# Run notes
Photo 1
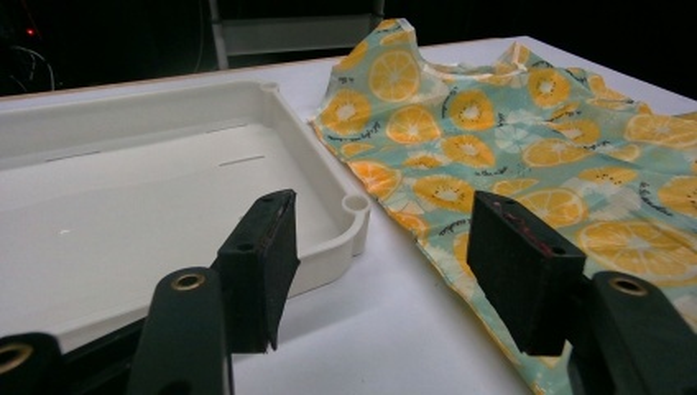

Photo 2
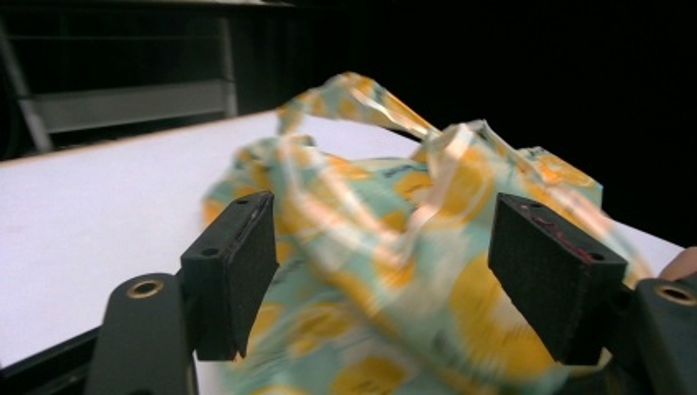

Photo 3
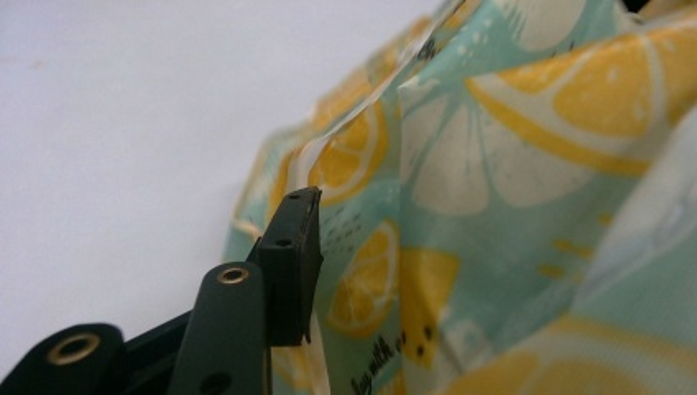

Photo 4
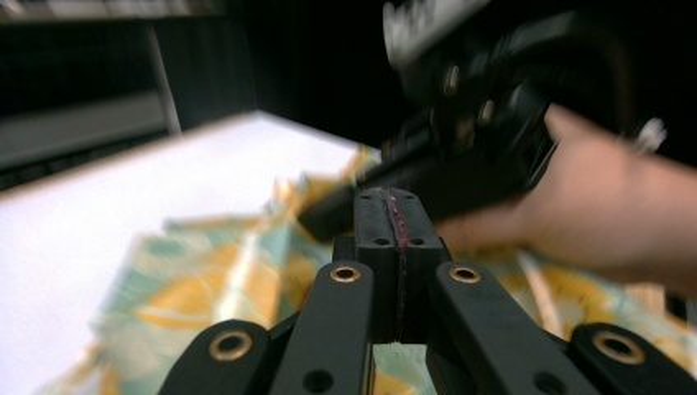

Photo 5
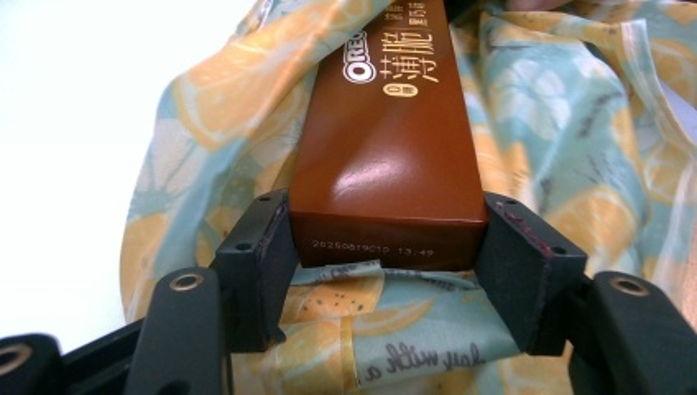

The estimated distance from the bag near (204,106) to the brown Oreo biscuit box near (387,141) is 5.3cm.
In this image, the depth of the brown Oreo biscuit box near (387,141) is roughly 10.0cm.
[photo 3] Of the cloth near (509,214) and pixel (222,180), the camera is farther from pixel (222,180).
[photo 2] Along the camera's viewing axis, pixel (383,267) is 14.5cm out.
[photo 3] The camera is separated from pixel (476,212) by 9.5cm.
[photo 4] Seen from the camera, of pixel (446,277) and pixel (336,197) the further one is pixel (336,197).
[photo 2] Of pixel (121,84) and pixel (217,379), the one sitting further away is pixel (121,84).
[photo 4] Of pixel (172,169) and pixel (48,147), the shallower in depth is pixel (172,169).
